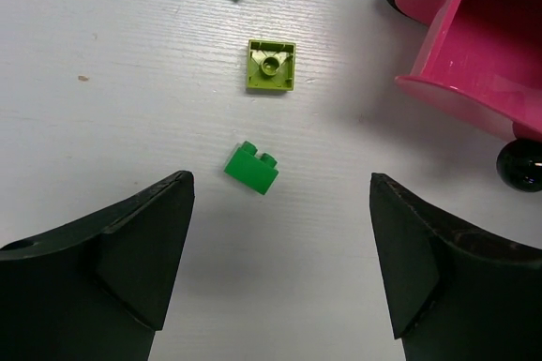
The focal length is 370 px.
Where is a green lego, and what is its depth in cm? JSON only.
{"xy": [253, 171], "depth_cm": 24.3}
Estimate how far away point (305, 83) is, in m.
0.28
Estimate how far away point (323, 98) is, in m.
0.28
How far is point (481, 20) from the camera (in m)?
0.21
